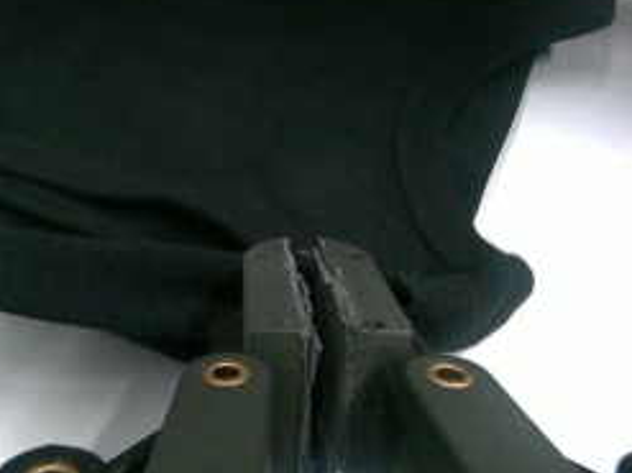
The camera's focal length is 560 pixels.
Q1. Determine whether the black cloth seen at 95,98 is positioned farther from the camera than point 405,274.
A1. yes

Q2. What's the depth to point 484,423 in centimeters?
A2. 7 centimeters

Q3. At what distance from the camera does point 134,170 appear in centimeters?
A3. 17 centimeters

